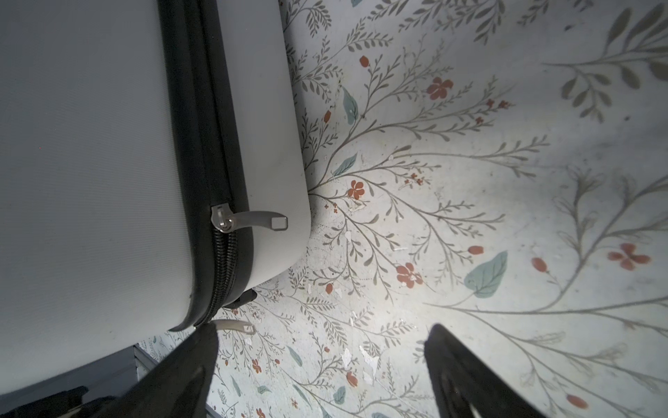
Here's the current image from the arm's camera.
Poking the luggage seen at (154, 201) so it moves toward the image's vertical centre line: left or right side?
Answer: Left.
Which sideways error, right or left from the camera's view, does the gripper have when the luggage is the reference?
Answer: Right.
